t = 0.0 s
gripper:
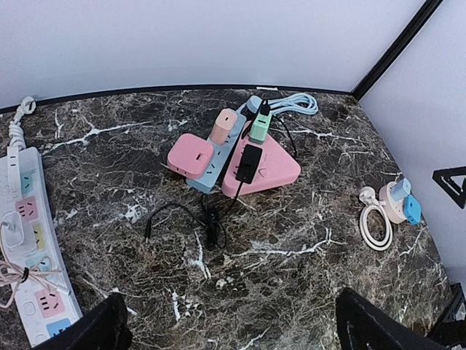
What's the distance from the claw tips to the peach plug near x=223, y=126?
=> 31.4 cm
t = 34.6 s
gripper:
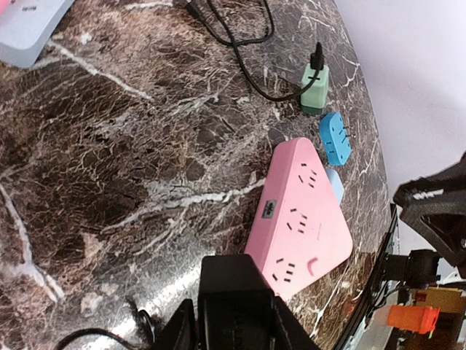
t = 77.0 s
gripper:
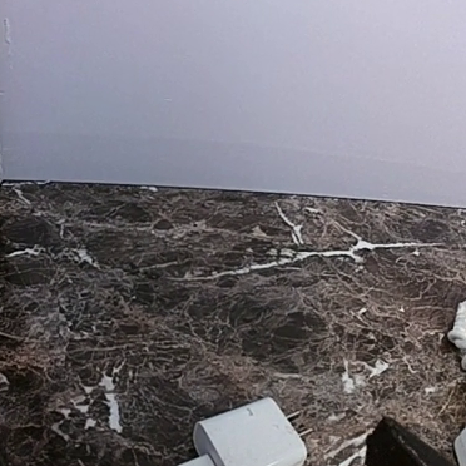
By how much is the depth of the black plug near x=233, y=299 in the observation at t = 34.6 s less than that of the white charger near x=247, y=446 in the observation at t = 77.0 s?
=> 10.7 cm
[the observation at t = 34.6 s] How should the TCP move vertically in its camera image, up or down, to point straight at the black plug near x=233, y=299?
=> Up
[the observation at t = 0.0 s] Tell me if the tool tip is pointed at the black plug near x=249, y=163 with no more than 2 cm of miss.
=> No
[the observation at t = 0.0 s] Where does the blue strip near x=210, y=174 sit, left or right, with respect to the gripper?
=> Left
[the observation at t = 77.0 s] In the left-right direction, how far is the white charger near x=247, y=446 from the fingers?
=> Right: 3.0 cm
